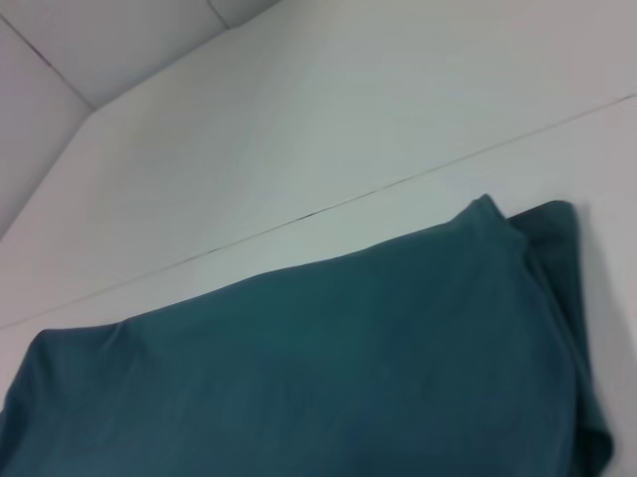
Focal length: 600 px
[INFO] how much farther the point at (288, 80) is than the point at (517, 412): 18 in
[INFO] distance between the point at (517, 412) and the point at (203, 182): 19 in
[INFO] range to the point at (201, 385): 17 in
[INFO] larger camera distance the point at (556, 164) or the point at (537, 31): the point at (537, 31)
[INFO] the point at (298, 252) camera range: 19 in
